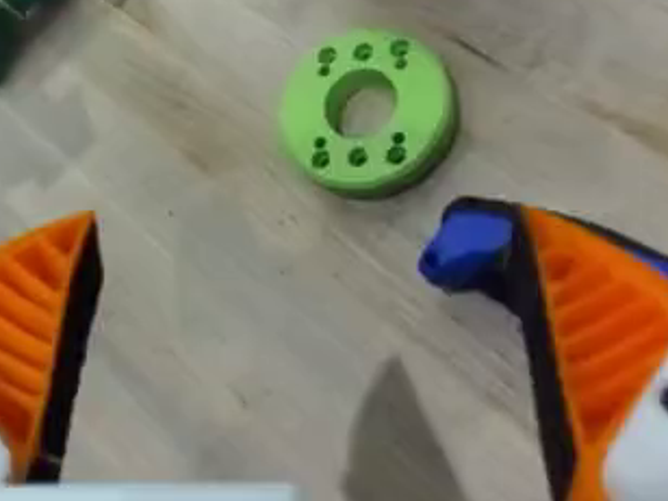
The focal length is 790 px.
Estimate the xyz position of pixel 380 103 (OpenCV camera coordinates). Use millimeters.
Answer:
(24, -77, 408)

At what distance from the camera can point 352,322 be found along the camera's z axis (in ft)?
1.272

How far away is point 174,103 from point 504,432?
253 millimetres

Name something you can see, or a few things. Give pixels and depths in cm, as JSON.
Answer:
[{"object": "dark-green vegetable", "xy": [20, 3], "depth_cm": 48.6}]

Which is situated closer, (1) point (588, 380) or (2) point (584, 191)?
(1) point (588, 380)

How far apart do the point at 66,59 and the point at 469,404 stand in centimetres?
32.3

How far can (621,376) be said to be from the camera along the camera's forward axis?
129 millimetres

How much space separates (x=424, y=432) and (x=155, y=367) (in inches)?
5.66

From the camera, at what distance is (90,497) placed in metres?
0.099

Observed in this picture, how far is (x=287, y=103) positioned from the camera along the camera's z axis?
0.406 metres

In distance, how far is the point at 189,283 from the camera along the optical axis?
1.381ft

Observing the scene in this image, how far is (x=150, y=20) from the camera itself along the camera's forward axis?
18.68 inches

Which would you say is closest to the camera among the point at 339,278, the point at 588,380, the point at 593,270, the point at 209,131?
the point at 588,380

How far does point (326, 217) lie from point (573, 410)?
28.6 centimetres

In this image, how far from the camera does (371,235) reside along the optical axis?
1.296 ft

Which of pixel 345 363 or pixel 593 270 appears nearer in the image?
pixel 593 270

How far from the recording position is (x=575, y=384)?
0.427ft

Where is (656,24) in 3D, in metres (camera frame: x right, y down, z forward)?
(0.152, -0.107, 0.377)
